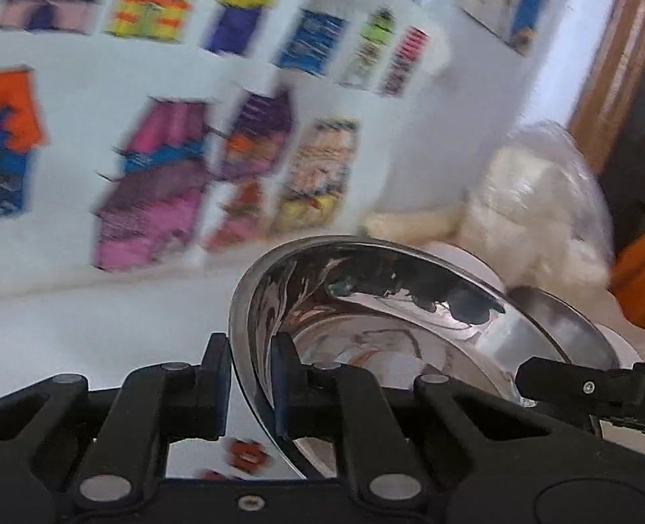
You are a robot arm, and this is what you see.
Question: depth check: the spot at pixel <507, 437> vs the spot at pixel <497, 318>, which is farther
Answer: The spot at pixel <497, 318>

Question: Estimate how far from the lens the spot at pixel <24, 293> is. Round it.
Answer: 23 centimeters

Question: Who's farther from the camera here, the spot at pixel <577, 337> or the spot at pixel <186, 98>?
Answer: The spot at pixel <577, 337>

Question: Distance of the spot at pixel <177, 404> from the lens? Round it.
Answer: 9 centimeters

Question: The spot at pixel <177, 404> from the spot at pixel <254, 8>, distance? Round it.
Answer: 22 centimeters

